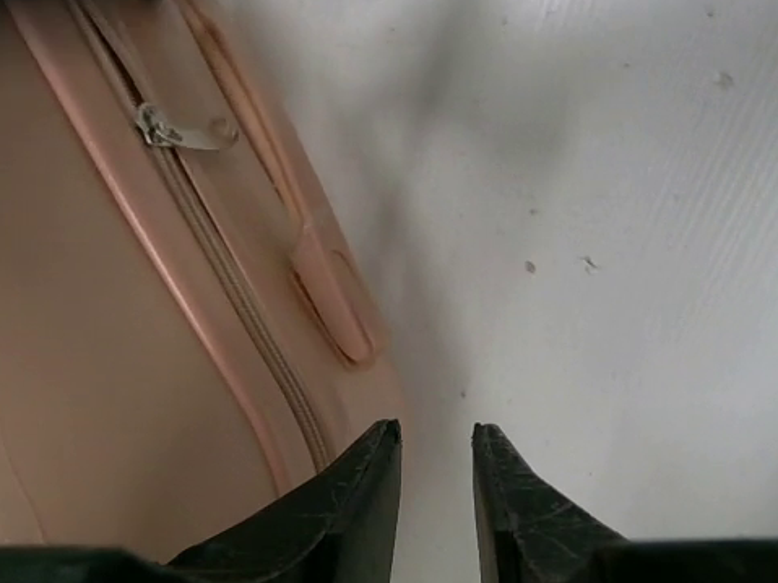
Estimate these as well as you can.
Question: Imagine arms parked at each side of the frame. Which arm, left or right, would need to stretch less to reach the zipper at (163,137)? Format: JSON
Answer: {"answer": "left"}

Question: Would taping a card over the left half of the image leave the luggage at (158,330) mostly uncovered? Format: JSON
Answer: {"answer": "no"}

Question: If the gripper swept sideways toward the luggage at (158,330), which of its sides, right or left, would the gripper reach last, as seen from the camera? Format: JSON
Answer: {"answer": "left"}

